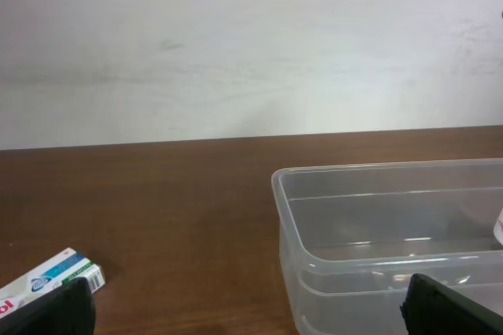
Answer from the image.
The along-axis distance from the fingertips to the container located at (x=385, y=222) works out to 221 mm.
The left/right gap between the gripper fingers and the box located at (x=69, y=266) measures 172 mm to the left.
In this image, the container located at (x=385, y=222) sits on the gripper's right.
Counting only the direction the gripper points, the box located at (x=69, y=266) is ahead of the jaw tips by 163 mm.
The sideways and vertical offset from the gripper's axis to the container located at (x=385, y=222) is 143 mm to the right and 122 mm down.
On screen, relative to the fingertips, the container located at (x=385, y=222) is higher.
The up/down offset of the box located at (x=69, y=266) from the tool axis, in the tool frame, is 134 mm down.
